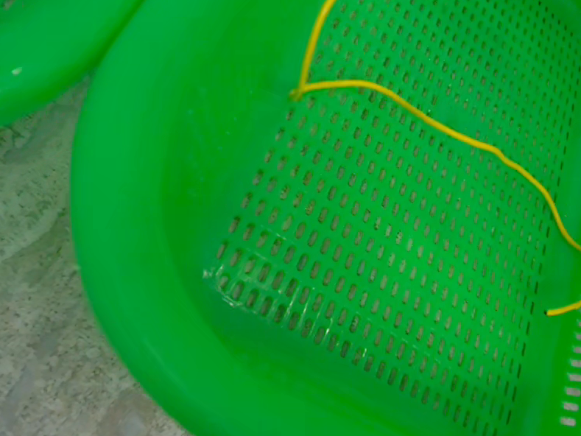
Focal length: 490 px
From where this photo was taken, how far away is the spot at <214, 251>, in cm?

20.6

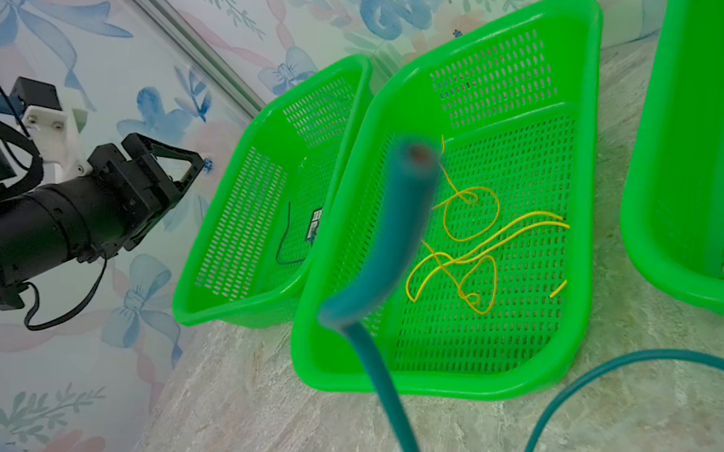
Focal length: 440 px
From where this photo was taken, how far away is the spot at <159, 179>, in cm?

44.2

